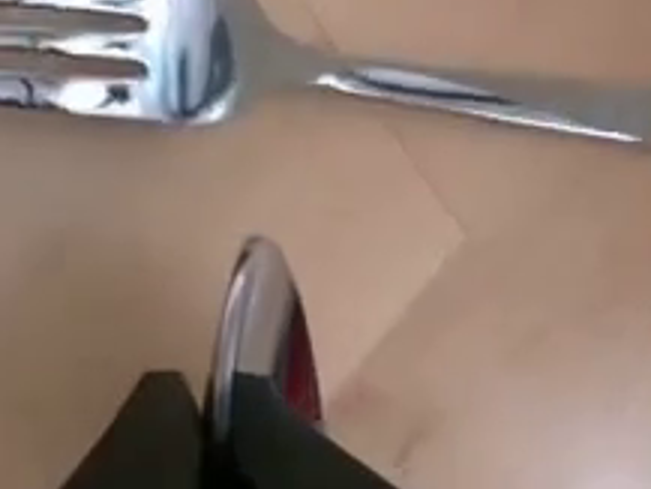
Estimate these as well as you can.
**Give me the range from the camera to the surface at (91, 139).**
11.6 cm.

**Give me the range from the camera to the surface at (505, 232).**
15.8 cm.

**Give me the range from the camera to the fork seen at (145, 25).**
11.5 cm.

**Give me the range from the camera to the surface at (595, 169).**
16.8 cm.

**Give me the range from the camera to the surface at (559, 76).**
16.2 cm.

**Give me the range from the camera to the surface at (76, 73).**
11.2 cm.

